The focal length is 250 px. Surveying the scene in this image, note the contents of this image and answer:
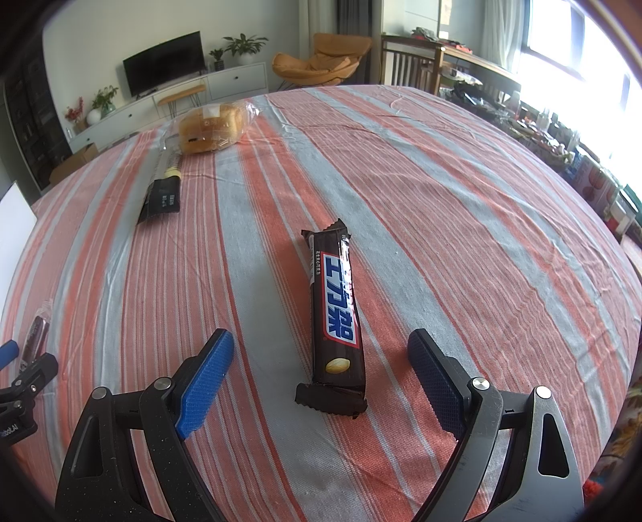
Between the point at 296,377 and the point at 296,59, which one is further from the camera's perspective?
the point at 296,59

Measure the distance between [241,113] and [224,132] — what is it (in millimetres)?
32

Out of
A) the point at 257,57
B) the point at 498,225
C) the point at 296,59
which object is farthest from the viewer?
the point at 257,57

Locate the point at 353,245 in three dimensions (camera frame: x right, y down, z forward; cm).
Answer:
(2.2, -1.2, 14.9)

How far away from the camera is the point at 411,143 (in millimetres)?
239

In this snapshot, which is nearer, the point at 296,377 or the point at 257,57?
the point at 296,377

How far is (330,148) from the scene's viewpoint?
231mm

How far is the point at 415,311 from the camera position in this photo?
121 millimetres

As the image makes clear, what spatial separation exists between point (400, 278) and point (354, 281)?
0.027 m

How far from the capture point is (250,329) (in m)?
0.117

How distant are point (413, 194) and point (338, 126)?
5.93 inches

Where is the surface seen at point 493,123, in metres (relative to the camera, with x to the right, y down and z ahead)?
(0.472, -0.378, 0.452)

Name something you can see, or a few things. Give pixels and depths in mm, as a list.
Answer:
- brown chocolate bar (336, 317): 102 mm

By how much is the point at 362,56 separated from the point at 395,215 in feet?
8.090

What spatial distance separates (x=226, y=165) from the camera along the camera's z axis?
0.218 metres

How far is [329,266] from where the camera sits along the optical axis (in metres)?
0.119

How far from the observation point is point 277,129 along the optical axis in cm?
26.8

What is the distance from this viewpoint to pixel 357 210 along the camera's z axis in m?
0.169
